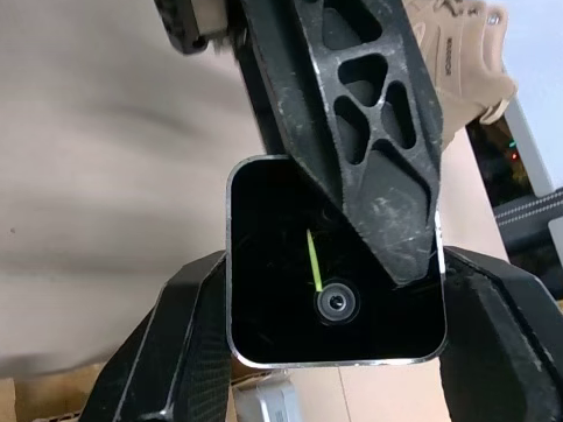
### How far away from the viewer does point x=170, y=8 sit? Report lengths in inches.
4.2 inches

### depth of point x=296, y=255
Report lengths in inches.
3.6 inches

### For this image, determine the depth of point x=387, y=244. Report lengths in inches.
3.2 inches

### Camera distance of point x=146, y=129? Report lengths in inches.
10.5 inches

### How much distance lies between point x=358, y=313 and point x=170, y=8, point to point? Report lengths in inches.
3.1 inches

